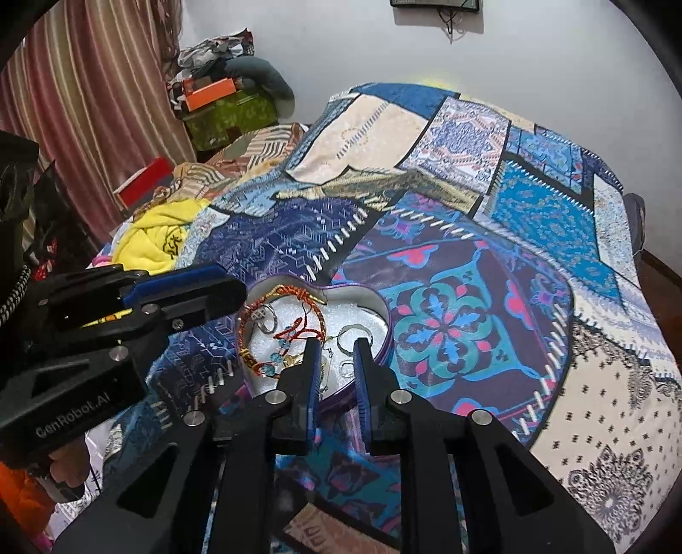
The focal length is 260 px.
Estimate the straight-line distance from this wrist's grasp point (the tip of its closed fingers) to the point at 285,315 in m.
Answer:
0.06

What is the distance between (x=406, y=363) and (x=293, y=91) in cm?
169.7

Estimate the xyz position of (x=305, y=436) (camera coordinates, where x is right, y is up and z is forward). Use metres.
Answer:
(-0.008, -0.044, 0.066)

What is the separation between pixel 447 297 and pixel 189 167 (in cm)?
98.0

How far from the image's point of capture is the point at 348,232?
0.23 meters

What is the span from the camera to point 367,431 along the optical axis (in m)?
0.07

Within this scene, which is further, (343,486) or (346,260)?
(346,260)

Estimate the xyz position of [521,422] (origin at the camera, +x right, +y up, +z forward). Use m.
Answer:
(0.125, -0.093, 0.121)

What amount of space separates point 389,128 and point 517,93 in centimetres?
93.8

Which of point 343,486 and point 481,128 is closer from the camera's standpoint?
point 343,486

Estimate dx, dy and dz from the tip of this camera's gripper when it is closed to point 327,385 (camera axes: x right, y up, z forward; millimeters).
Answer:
(-4, -21, 9)

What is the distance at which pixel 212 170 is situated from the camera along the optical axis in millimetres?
775

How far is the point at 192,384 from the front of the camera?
17.2cm

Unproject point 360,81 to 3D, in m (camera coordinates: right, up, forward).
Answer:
(0.149, 1.058, 1.092)

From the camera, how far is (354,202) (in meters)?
0.25

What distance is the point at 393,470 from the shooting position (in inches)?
4.92

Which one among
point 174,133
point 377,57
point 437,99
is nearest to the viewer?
point 437,99

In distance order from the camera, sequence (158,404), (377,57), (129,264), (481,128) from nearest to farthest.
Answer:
1. (158,404)
2. (129,264)
3. (481,128)
4. (377,57)

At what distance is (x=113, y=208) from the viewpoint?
1.14 meters

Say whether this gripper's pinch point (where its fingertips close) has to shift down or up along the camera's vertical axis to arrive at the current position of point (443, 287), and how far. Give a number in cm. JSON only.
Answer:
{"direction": "up", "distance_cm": 3.2}

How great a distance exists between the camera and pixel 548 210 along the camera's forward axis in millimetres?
323

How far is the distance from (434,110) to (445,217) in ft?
1.40

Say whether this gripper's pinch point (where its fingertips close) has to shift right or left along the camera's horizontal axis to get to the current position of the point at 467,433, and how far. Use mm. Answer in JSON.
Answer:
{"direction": "right", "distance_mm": 39}

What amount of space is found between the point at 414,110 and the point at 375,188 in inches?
14.22

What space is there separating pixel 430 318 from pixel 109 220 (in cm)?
176.0

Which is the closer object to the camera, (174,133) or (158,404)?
(158,404)

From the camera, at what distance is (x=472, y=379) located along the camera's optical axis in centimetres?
14.3
